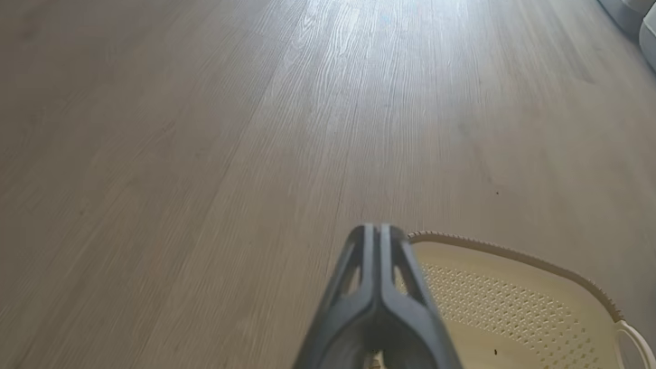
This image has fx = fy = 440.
[request] Tell me whether the spot at pixel [434, 53] is closer to the camera than the basket at [538, 361]. Reply YES or NO.
[reply] NO.
[request] Is the spot at pixel [546, 127] out past 60 centimetres from the camera? Reply YES or NO.
[reply] YES.
[request] i need the depth for the spot at pixel [262, 292]
(Unit: cm) Roughly is fine.
[reply] 60 centimetres.
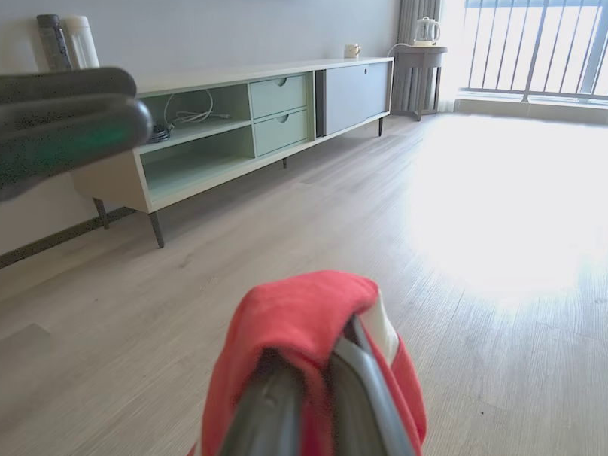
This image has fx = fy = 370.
[request] Tell me whether the pale green cabinet at [259, 110] is closer to the camera than the spot at pixel [126, 273]. Reply YES or NO.
[reply] NO.
[request] Is the spot at pixel [63, 44] out past 53 centimetres from the camera? Reply YES or NO.
[reply] YES.
[request] i need the depth for the spot at pixel [265, 178]
(Unit: cm) Roughly is fine.
[reply] 193 centimetres.
